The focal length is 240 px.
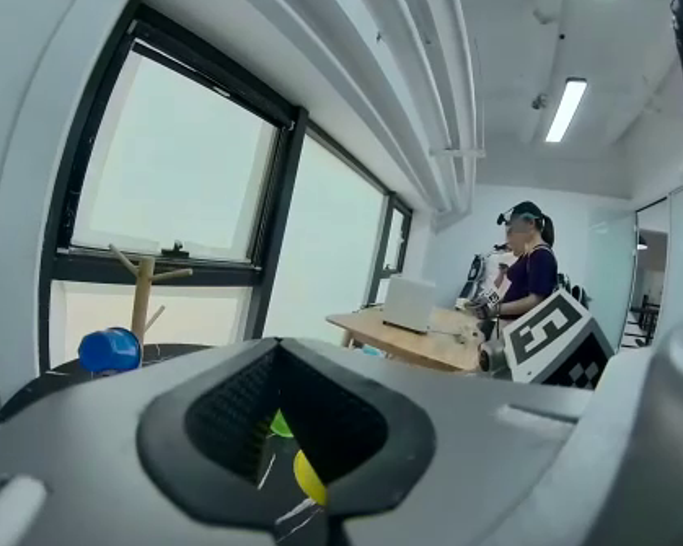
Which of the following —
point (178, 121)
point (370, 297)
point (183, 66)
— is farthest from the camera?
point (370, 297)

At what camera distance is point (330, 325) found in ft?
7.071

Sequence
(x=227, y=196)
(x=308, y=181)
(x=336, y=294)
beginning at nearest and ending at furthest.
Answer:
(x=227, y=196) < (x=308, y=181) < (x=336, y=294)

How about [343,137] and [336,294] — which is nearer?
[343,137]

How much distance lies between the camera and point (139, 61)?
441mm

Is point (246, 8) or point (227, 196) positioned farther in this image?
point (227, 196)

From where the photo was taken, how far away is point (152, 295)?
76.2 centimetres

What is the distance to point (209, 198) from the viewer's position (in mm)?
889

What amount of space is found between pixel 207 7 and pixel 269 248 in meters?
1.026

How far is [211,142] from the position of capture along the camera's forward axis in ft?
2.643

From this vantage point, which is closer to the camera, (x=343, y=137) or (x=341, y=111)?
(x=341, y=111)

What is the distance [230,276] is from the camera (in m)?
1.022

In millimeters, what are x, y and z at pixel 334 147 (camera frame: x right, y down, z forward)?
(-16, -824, 1498)

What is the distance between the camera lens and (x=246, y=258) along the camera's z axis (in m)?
1.147

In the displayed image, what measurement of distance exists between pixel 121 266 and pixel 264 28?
0.948 metres

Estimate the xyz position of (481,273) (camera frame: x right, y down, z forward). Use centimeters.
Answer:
(195.0, 5.6, 340.2)

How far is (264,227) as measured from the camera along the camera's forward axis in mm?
1132

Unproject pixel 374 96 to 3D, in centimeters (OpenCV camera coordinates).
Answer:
(23.9, -99.9, 121.9)

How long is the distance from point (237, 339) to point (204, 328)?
233mm

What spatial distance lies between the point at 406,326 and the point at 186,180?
52.06 inches

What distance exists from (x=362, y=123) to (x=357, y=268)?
1.426 m

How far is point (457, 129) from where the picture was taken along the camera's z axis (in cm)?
152.1

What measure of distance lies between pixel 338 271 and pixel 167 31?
1.871m
